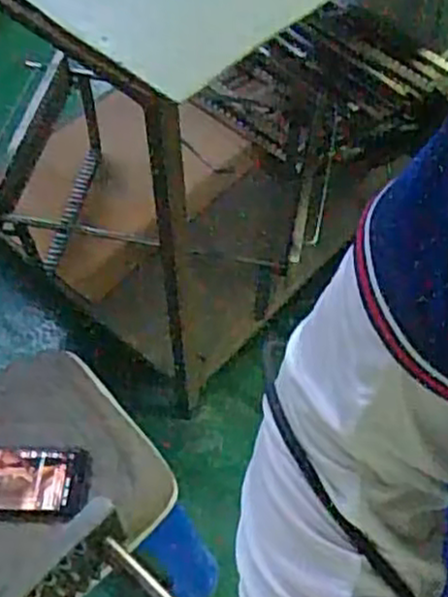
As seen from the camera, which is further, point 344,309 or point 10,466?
point 10,466

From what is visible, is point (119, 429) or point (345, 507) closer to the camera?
point (345, 507)

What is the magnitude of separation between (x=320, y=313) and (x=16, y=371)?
793 mm

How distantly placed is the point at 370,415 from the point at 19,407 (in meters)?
0.796

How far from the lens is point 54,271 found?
147.3cm

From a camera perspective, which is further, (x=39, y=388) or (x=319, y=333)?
(x=39, y=388)

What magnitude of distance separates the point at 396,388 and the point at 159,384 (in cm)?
125.9

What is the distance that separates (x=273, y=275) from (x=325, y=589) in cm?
118.2

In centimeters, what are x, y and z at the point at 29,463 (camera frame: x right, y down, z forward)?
(-23.8, 20.2, 94.7)

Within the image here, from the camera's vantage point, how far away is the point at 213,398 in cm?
152.2

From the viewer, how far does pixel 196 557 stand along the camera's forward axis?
118.9cm

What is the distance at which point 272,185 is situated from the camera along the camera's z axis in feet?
5.735

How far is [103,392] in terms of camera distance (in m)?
1.023

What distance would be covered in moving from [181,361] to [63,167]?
0.659 meters

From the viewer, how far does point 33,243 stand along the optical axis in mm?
1382

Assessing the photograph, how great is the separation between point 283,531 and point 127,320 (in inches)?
47.14

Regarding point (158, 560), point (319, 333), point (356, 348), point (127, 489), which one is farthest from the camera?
point (158, 560)

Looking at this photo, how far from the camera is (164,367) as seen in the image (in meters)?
1.509

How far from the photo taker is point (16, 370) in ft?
3.403

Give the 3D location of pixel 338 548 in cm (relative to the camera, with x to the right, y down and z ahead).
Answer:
(4.6, 9.9, 30.1)

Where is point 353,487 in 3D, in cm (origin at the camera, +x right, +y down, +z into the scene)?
(5.2, 7.5, 30.0)

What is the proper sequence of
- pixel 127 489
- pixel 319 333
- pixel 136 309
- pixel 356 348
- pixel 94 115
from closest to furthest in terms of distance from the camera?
pixel 356 348
pixel 319 333
pixel 127 489
pixel 136 309
pixel 94 115

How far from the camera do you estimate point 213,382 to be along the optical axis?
1530 millimetres
